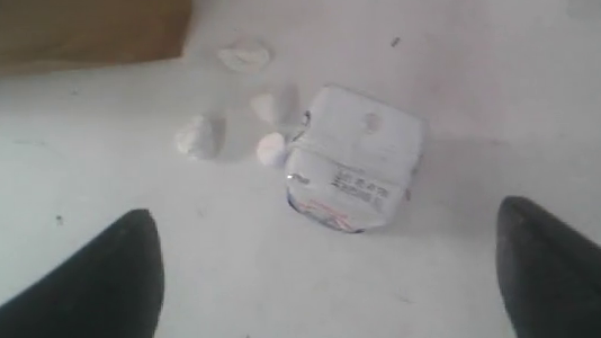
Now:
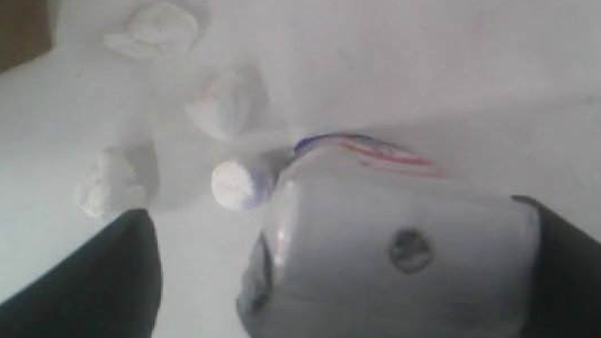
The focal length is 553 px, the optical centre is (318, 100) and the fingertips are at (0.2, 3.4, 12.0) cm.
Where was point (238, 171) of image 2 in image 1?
[277, 137]
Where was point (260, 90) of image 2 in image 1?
[296, 100]
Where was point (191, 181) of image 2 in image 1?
[245, 146]
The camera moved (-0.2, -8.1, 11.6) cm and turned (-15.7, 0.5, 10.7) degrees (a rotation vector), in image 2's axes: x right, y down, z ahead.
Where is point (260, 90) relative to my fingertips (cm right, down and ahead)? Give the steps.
Match in image 1: (296, 100)
Lens distortion: small
Corrected for the turn = (296, 100) rotated by (15.7, -0.5, -10.7) degrees = (276, -50)
Shift in y = -50 − 90 = -140 px
Pixels from centre = -50 − 100 = -150 px
Depth = (focal length × move down − pixels from centre × move ahead) / shift = (553 × (-8.1) − (-150) × 11.6) / (-140) = (-4479.3 − (-1740)) / (-140) = -2739.3 / (-140) = 19.6 cm
Right of the camera = (x − centre x) × depth / focal length = (260 − 318) × 19.6 / 553 = -2.1 cm
Down from the camera = (y − centre y) × depth / focal length = (90 − 100) × 19.6 / 553 = -0.4 cm
From the fingertips = (right, down, depth) − fingertips = (-2.1, -0.4, 19.6) − (0.2, 3.4, 12.0) = (-2.3, -3.8, 7.6) cm
Is that point where the fingertips would close? no
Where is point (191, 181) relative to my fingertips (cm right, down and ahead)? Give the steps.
Match in image 1: (245, 146)
Lens distortion: small
Corrected for the turn = (245, 146) rotated by (15.7, -0.5, -10.7) degrees = (235, 7)
Shift in y = 7 − 181 = -174 px
Pixels from centre = 7 − 100 = -93 px
Depth = (focal length × move down − pixels from centre × move ahead) / shift = (553 × (-8.1) − (-93) × 11.6) / (-174) = (-4479.3 − (-1078.8)) / (-174) = -3400.5 / (-174) = 19.5 cm
Right of the camera = (x − centre x) × depth / focal length = (191 − 318) × 19.5 / 553 = -4.5 cm
Down from the camera = (y − centre y) × depth / focal length = (181 − 100) × 19.5 / 553 = 2.9 cm
From the fingertips = (right, down, depth) − fingertips = (-4.5, 2.9, 19.5) − (0.2, 3.4, 12.0) = (-4.7, -0.5, 7.5) cm
Is that point where the fingertips would close? no
